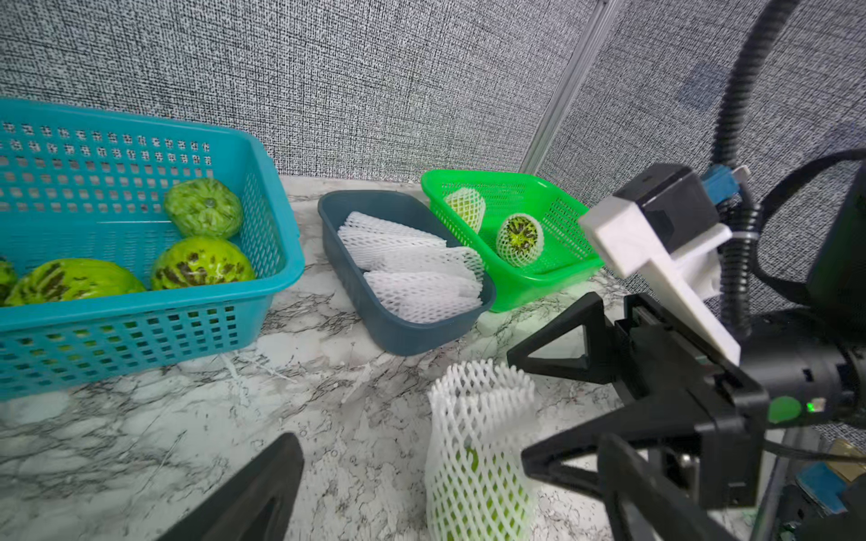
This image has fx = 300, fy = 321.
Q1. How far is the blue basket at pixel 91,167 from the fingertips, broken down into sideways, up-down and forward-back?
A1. left: 35.3 cm, then up: 4.1 cm, then forward: 25.5 cm

